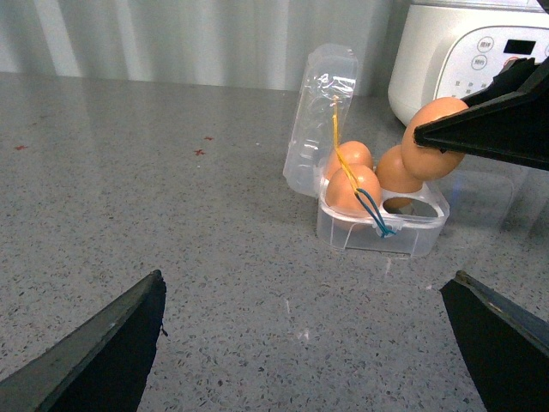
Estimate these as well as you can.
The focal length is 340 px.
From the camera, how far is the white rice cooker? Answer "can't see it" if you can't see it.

40.1 cm

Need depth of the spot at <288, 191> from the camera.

34.4 cm

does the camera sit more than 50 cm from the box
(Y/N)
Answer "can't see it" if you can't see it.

N

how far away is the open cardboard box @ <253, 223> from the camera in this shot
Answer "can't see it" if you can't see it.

can't see it

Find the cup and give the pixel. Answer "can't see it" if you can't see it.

can't see it

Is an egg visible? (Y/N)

Y

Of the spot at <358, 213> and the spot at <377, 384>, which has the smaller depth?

The spot at <377, 384>

